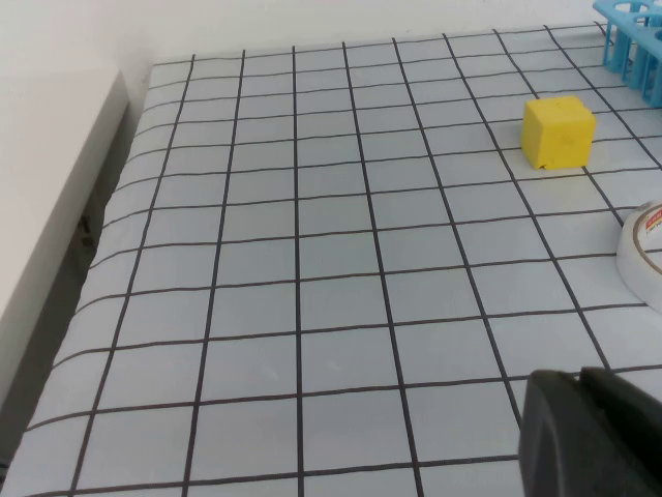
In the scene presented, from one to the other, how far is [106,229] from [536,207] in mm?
302

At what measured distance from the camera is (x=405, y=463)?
0.288 m

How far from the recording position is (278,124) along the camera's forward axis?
55.3cm

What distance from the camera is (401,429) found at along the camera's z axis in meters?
0.302

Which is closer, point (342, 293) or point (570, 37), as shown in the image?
point (342, 293)

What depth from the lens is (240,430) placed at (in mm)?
307

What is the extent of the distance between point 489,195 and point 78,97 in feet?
1.451

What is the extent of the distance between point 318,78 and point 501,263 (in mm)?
318

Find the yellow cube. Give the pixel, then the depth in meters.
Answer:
(558,132), 0.444 meters

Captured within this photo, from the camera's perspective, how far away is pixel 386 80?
60.9cm

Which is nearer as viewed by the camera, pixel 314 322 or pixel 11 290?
pixel 314 322

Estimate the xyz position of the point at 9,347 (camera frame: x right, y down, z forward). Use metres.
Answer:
(-0.203, 0.058, 0.398)

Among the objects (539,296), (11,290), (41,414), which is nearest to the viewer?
(41,414)

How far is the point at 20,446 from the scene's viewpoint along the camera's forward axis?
310 millimetres

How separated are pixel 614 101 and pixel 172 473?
46.2cm

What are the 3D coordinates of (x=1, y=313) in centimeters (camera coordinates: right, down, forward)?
(-20.6, 3.6, 39.5)

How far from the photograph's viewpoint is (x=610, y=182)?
1.467 feet

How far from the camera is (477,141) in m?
0.507
